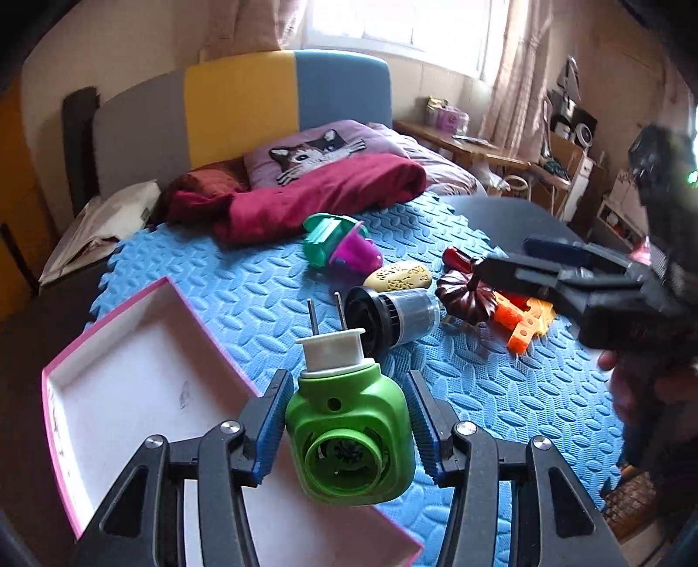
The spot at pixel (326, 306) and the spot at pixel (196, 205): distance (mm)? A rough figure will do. 255 mm
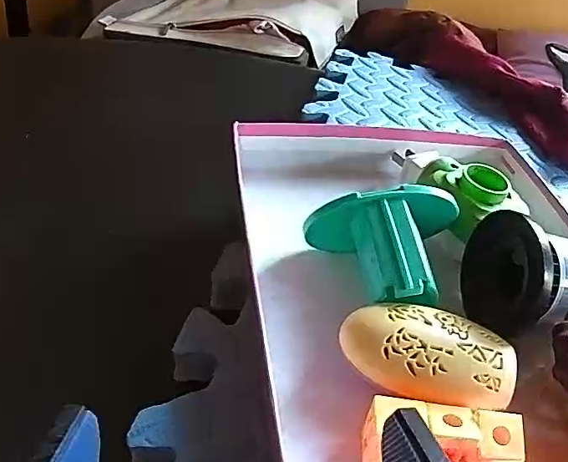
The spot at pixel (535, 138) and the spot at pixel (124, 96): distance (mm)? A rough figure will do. 352 mm
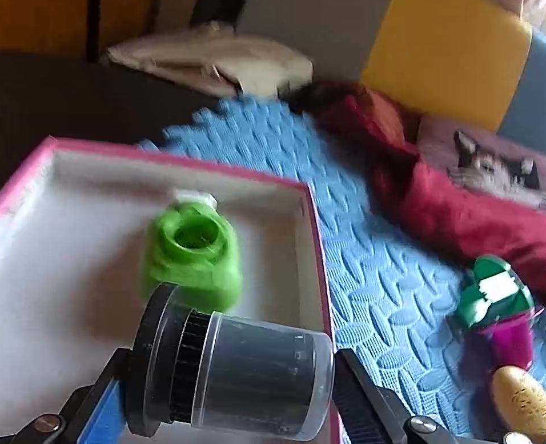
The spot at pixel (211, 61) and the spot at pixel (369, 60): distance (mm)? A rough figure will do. 478 mm
